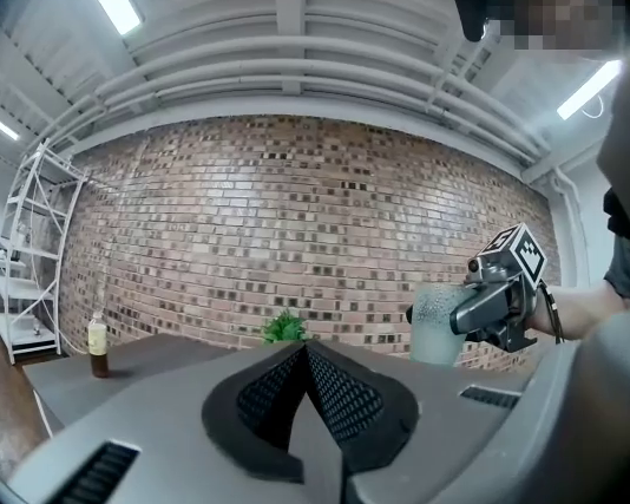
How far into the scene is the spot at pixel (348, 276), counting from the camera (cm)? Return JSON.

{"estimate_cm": 95.7}

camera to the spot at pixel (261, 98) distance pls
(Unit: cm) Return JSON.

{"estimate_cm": 115.4}

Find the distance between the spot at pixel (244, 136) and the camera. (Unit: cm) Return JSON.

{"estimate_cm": 107.9}

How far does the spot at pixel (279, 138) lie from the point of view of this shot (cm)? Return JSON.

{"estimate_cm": 109.2}

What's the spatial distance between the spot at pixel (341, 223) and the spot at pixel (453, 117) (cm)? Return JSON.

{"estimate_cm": 135.9}

